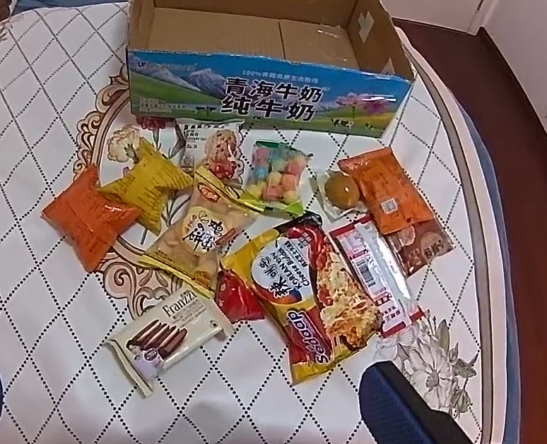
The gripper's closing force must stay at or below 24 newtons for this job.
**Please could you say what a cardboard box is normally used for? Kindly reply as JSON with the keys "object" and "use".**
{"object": "cardboard box", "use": "storing and carrying goods"}

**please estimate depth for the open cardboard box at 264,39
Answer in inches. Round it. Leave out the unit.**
25

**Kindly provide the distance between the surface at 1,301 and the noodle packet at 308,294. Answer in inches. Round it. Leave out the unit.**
14

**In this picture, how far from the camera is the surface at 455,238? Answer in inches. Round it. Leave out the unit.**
21

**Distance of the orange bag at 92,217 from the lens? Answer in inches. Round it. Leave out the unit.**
18

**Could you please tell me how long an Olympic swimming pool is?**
50 metres

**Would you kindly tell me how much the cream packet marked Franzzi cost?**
The photo can't show its price.

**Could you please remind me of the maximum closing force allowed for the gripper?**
24 newtons

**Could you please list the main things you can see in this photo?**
Open cardboard box, assorted snack packets, patterned tablecloth

